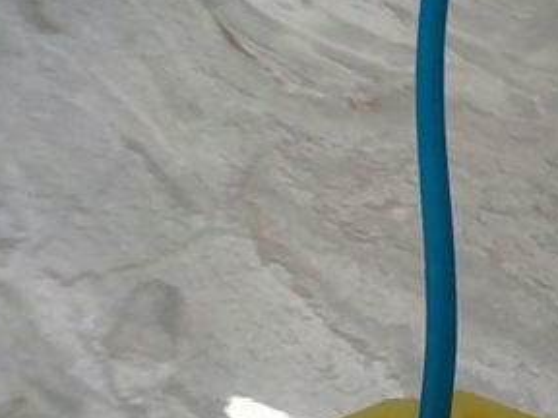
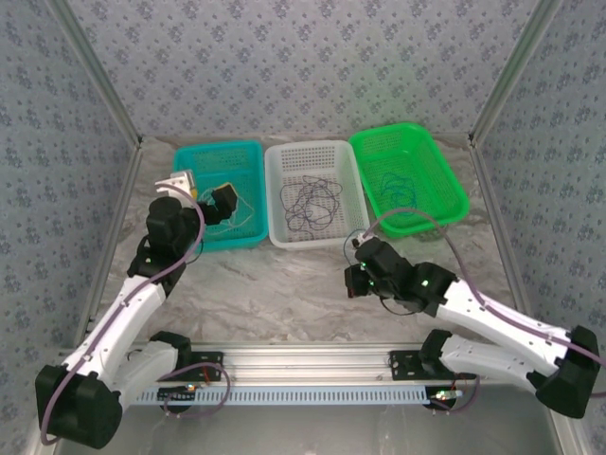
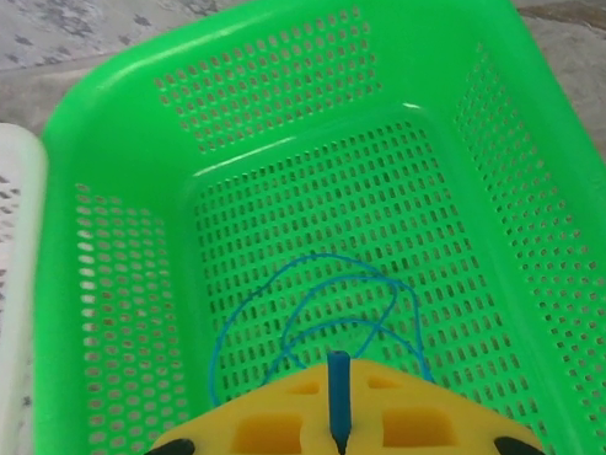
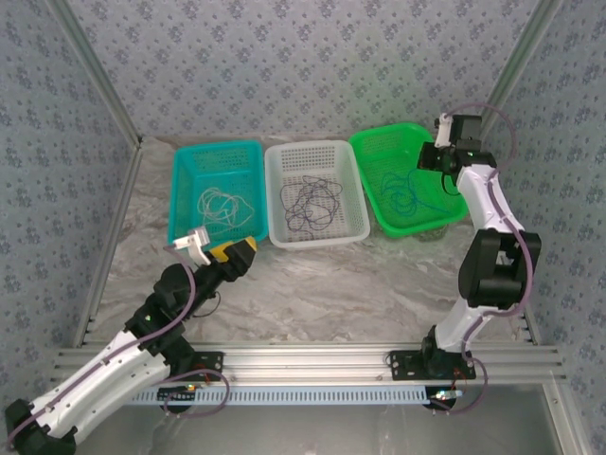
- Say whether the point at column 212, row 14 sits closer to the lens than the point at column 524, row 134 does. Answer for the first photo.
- No
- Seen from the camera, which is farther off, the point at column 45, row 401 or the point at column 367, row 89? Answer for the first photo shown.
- The point at column 45, row 401
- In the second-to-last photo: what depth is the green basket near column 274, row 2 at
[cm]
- Approximately 26.0 centimeters
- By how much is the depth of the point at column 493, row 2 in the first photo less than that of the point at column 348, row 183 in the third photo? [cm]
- 8.2 centimeters
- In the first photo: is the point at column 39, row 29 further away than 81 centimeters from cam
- No
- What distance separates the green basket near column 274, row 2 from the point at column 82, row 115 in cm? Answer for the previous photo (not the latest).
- Approximately 12.7 centimeters
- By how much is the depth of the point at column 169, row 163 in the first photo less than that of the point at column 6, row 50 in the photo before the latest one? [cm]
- 15.2 centimeters
